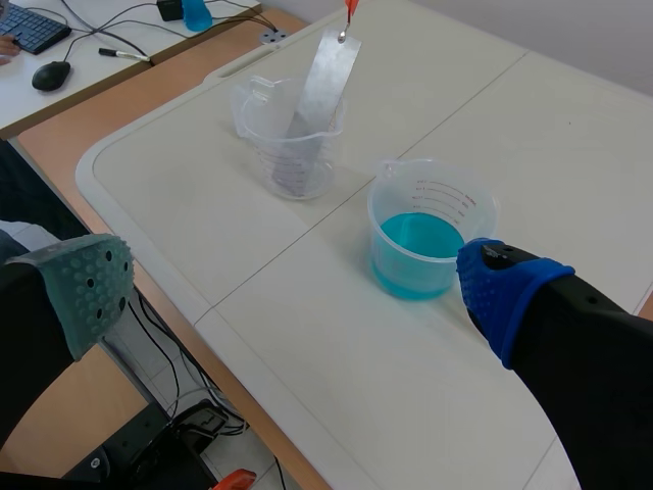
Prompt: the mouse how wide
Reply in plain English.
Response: 8.4cm, roughly.

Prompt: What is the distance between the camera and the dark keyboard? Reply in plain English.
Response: Looks like 98.3cm.

